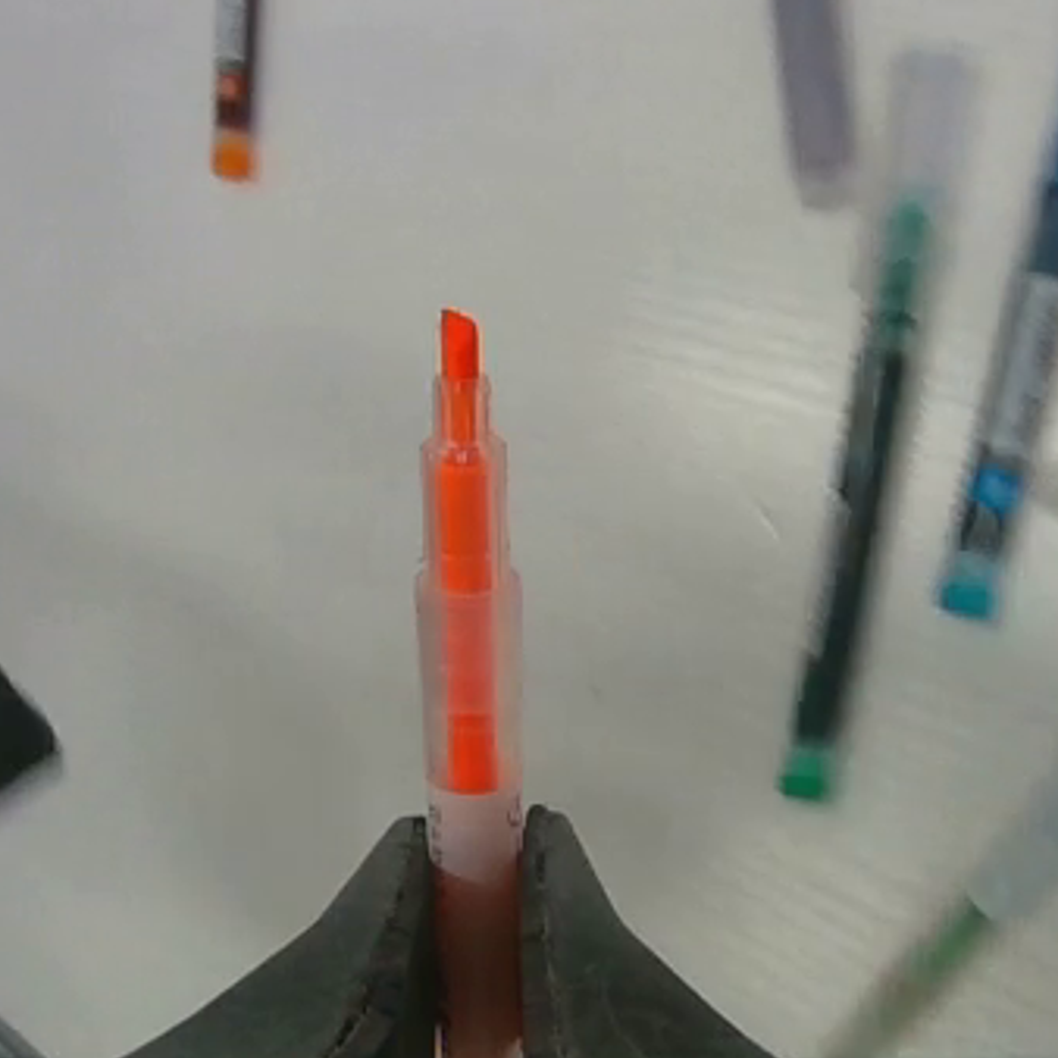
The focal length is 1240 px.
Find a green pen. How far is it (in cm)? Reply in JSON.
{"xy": [931, 79], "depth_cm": 23.0}
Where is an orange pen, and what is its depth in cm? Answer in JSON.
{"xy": [464, 574], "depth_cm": 12.1}
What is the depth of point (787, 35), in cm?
24.4
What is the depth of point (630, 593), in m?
0.265
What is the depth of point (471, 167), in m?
0.287
